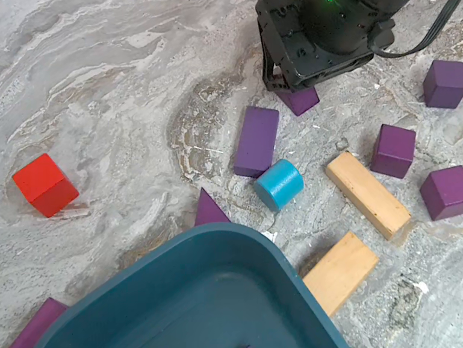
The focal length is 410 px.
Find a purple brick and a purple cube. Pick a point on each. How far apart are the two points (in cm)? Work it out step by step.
Purple brick: at (258, 132), depth: about 35.2 cm
Purple cube: at (447, 190), depth: about 31.4 cm
Offset across the image: about 15.5 cm
Depth offset = 35.2 - 31.4 = 3.8 cm
Distance = sqrt(offset across the image^2 + depth offset^2) = sqrt(15.5^2 + 3.8^2) = 16.0 cm
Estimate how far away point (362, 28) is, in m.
0.269
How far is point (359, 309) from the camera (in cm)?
29.7
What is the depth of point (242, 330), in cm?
28.6
